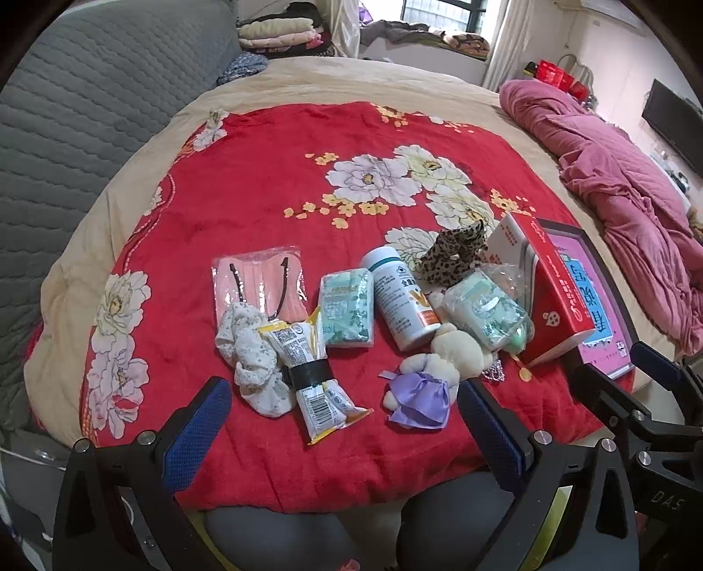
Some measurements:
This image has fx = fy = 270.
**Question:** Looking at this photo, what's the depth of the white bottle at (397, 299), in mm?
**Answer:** 265 mm

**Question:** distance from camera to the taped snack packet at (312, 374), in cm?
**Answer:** 21 cm

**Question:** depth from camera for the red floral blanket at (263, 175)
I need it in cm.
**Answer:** 41 cm

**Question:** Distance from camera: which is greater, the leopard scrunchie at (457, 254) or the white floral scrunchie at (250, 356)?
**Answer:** the leopard scrunchie

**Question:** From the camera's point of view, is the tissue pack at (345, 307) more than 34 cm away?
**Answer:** no

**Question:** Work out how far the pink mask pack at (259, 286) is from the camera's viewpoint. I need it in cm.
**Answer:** 27 cm

